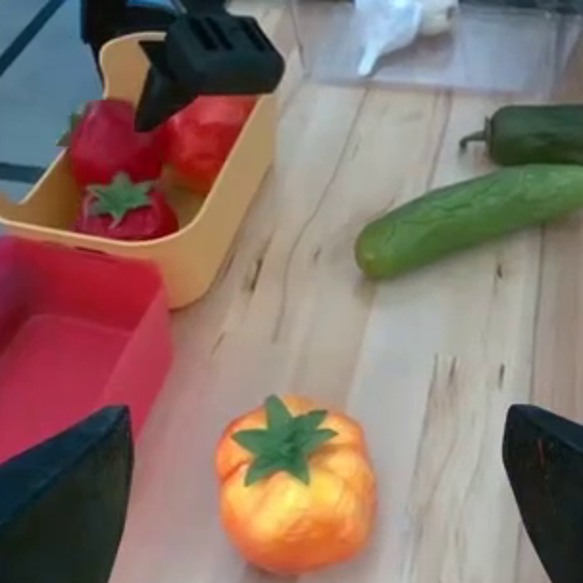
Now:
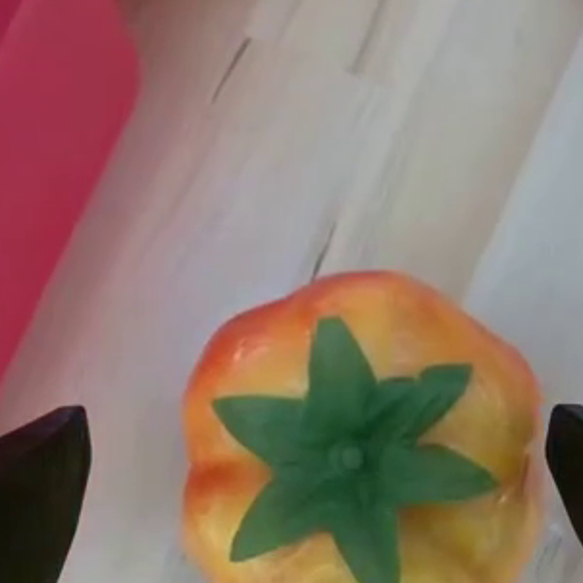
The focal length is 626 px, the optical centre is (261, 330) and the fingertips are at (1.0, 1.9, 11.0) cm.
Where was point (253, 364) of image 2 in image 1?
[244, 423]
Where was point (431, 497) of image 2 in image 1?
[318, 443]
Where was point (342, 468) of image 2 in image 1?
[284, 449]
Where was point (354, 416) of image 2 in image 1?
[287, 432]
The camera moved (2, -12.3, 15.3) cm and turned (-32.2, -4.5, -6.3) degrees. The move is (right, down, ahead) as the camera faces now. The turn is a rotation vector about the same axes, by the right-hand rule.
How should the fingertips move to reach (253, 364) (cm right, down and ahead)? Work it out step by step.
Match in image 1: (244, 423)
Lens distortion: small
Corrected for the turn = (244, 423) rotated by (32.2, 4.5, 6.3) degrees = (305, 55)
Shift in y = 55 - 364 = -309 px
Pixels from centre = 55 - 330 = -275 px
Depth = (focal length * move down - pixels from centre * move ahead) / shift = (626 * (-12.3) - (-275) * 15.3) / (-309) = (-7699.8 - (-4207.5)) / (-309) = -3492.3 / (-309) = 11.3 cm
Right of the camera = (x - centre x) * depth / focal length = (253 - 261) * 11.3 / 626 = -0.1 cm
Down from the camera = (y - centre y) * depth / focal length = (364 - 330) * 11.3 / 626 = 0.6 cm
From the fingertips = (right, down, depth) - fingertips = (-0.1, 0.6, 11.3) - (1.0, 1.9, 11.0) = (-1.1, -1.3, 0.3) cm
Would the fingertips close on that exact spot? maybe
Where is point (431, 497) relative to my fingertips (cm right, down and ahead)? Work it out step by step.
Match in image 1: (318, 443)
Lens distortion: small
Corrected for the turn = (318, 443) rotated by (32.2, 4.5, 6.3) degrees = (381, 87)
Shift in y = 87 - 497 = -410 px
Pixels from centre = 87 - 330 = -243 px
Depth = (focal length * move down - pixels from centre * move ahead) / shift = (626 * (-12.3) - (-243) * 15.3) / (-410) = (-7699.8 - (-3717.9)) / (-410) = -3981.9 / (-410) = 9.7 cm
Right of the camera = (x - centre x) * depth / focal length = (431 - 261) * 9.7 / 626 = 2.6 cm
Down from the camera = (y - centre y) * depth / focal length = (497 - 330) * 9.7 / 626 = 2.6 cm
From the fingertips = (right, down, depth) - fingertips = (2.6, 2.6, 9.7) - (1.0, 1.9, 11.0) = (1.6, 0.7, -1.3) cm
Would the fingertips close on that exact spot? yes
